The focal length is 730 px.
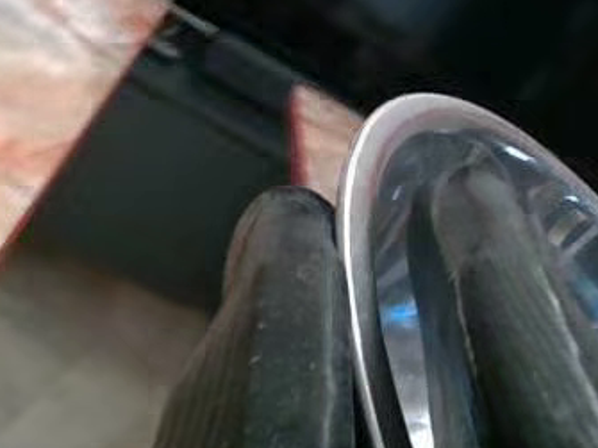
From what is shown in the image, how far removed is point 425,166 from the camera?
14.4 centimetres

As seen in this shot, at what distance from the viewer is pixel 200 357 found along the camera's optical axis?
6.7cm

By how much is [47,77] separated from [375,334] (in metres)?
0.462

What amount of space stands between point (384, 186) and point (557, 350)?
2.32 inches

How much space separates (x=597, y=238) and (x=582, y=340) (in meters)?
0.143

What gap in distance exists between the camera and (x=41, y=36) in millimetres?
548

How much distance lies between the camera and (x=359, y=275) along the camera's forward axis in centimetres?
8.6

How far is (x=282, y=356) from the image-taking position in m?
0.063

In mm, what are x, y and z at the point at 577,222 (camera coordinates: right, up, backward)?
(76, 1, -194)

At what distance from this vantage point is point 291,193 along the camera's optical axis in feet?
0.322

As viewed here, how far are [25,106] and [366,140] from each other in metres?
0.368

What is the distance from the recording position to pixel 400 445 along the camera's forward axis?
2.83 inches

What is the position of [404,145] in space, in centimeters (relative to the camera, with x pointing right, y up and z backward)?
(2.0, 1.5, -13.5)

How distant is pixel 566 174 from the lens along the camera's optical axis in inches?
7.52

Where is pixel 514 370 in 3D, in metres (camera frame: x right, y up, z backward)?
(0.019, -0.013, -0.062)

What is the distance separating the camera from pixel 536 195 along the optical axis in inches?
7.38
